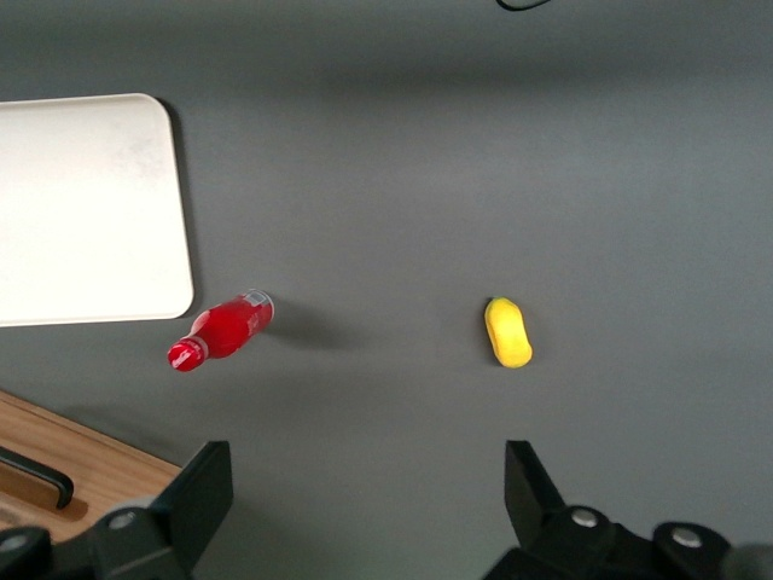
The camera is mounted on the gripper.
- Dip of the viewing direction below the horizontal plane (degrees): 80 degrees
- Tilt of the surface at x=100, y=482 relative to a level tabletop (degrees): 78 degrees
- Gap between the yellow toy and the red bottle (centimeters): 25 centimetres
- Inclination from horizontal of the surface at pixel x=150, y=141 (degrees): 0 degrees
